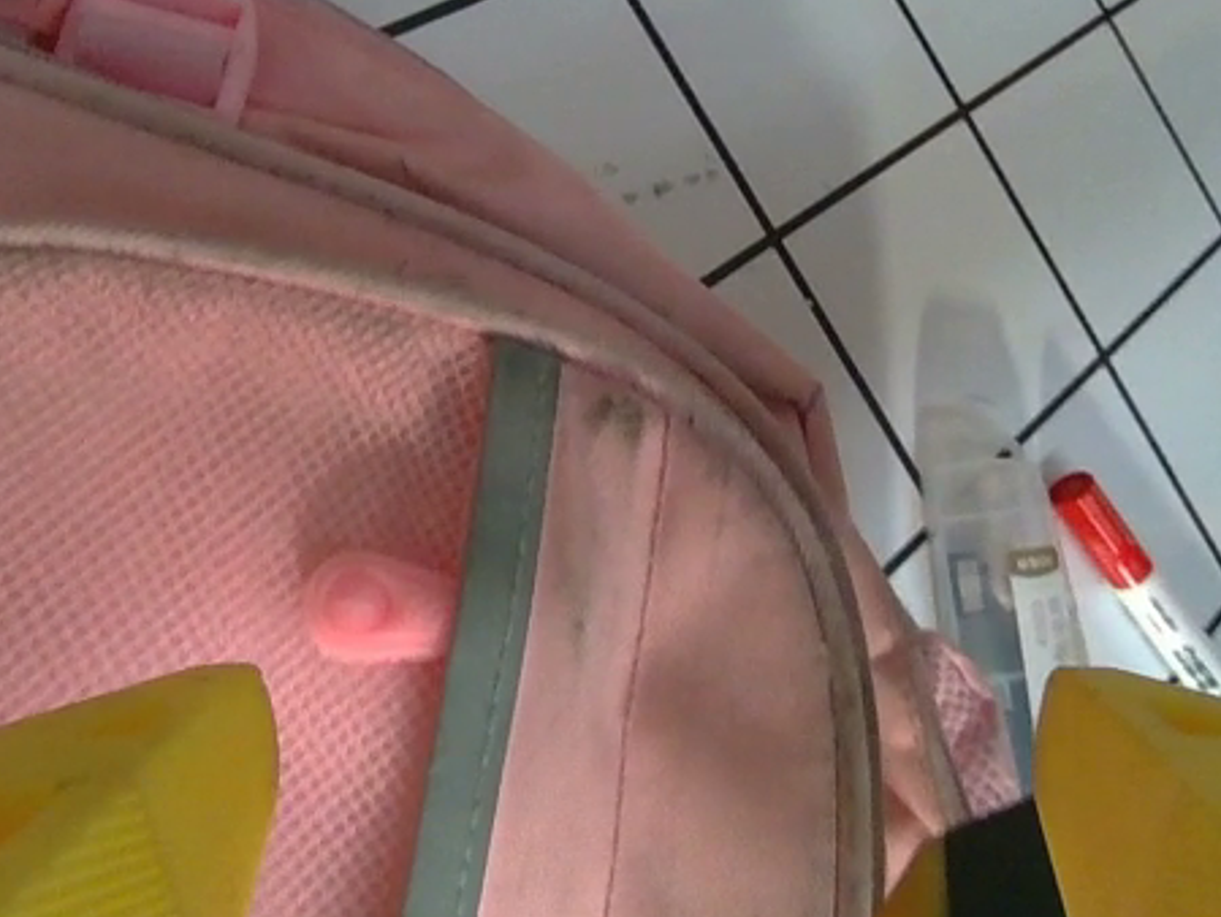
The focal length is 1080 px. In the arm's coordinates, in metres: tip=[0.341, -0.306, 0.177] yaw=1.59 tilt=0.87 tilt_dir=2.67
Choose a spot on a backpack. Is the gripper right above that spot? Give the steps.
Backpack: pixel (180, 489)
Where the gripper would land: (411, 685)
Gap right in the image ≈ -0.032 m
Gap up in the image ≈ 0.027 m
Image right, in the arm's axes = (cos(yaw), sin(yaw)) = (cos(1.59), sin(1.59)) = (-0.019, 1.000)
Image up, in the arm's axes = (-sin(yaw), cos(yaw)) = (-1.000, -0.019)
Move = gap right × image right + gap up × image up = -0.032 × (-0.019, 1.000) + 0.027 × (-1.000, -0.019) = (-0.026, -0.033) m
Goal = tip + move = (0.341, -0.306) + (-0.026, -0.033) = (0.315, -0.339) m
Distance to move = √((-0.026)² + (-0.033)²) = 0.042 m
Lined up (within 0.02 m)? 0.042 ≥ 0.02, so no
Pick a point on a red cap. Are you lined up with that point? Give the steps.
Red cap: pixel (1121, 552)
Where the gripper would land: (411, 685)
Gap right in the image ≈ 0.255 m
Gap up in the image ≈ 0.032 m
Image right, in the arm's axes = (cos(yaw), sin(yaw)) = (cos(1.59), sin(1.59)) = (-0.019, 1.000)
Image up, in the arm's axes = (-sin(yaw), cos(yaw)) = (-1.000, -0.019)
Move = gap right × image right + gap up × image up = 0.255 × (-0.019, 1.000) + 0.032 × (-1.000, -0.019) = (-0.037, 0.254) m
Goal = tip + move = (0.341, -0.306) + (-0.037, 0.254) = (0.304, -0.052) m
Distance to move = √((-0.037)² + 0.254²) = 0.257 m
Lined up (within 0.02 m)? 0.257 ≥ 0.02, so no
